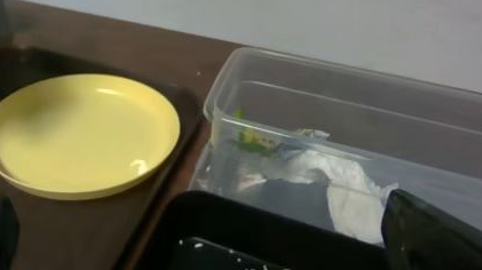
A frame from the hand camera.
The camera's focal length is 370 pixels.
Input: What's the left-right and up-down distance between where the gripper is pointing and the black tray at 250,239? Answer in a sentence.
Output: Relative to where the gripper currently aims, the black tray at 250,239 lies 4.1 centimeters right and 14.1 centimeters down.
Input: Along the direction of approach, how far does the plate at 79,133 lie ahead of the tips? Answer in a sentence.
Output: For the fingertips to be even with the plate at 79,133, the arm must advance 25.0 centimeters.
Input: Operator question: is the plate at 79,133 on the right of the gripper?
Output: No
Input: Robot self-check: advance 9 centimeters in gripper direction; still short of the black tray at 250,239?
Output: Yes
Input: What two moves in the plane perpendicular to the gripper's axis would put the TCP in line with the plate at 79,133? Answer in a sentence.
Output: The sideways and vertical offset from the gripper's axis to the plate at 79,133 is 11.6 centimeters left and 12.4 centimeters down.
